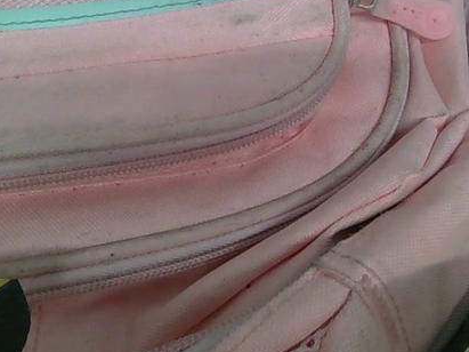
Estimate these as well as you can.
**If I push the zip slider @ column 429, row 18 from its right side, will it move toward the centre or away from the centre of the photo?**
toward the centre

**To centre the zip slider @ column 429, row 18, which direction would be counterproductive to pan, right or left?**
left

